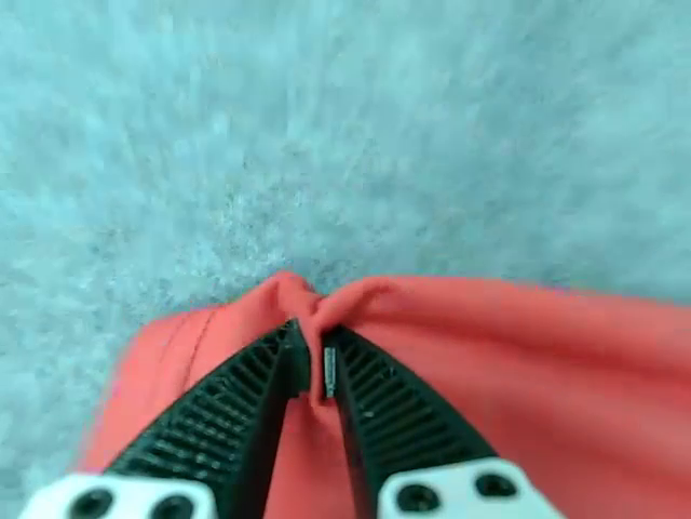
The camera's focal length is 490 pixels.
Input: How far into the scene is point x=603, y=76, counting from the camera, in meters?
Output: I'd estimate 0.147 m.
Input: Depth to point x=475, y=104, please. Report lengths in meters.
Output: Somewhere near 0.147 m.
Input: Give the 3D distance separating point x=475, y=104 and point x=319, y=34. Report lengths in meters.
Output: Roughly 0.051 m.
